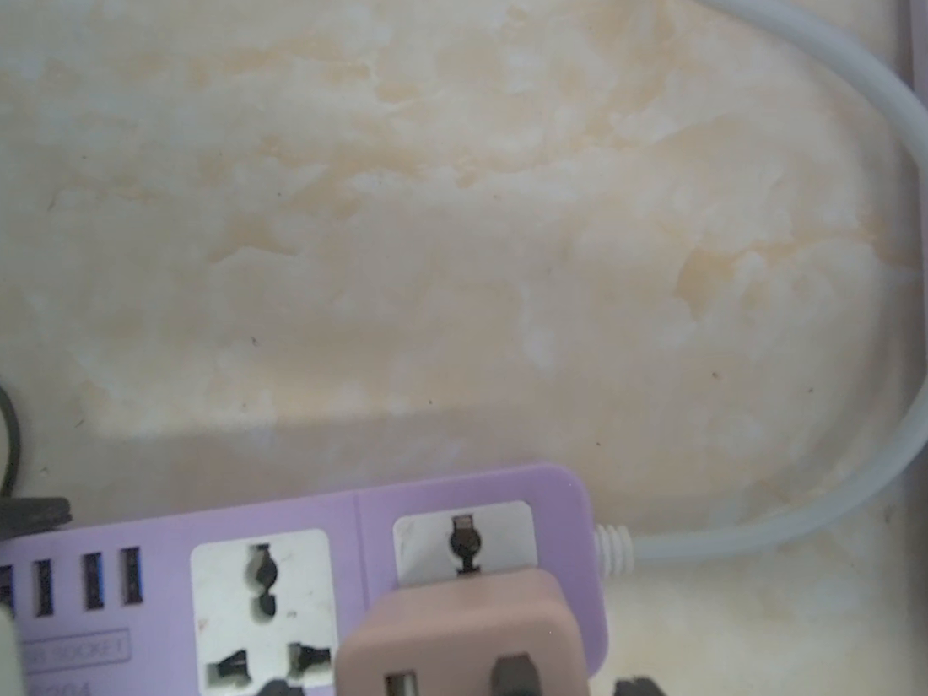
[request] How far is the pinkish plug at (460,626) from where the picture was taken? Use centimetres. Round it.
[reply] 9 cm
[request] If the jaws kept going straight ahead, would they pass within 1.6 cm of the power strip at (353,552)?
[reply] no
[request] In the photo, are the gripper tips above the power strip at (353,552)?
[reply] no
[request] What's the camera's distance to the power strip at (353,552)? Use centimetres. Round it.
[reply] 13 cm
